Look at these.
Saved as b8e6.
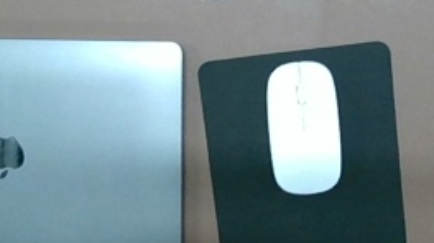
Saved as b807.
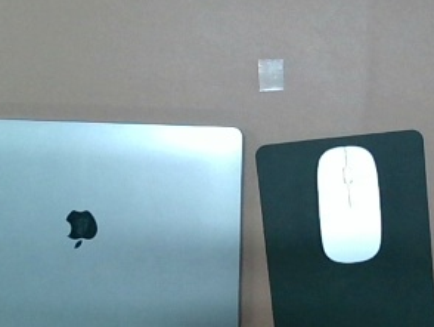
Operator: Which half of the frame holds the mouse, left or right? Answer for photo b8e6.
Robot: Right
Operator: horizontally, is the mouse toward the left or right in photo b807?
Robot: Right
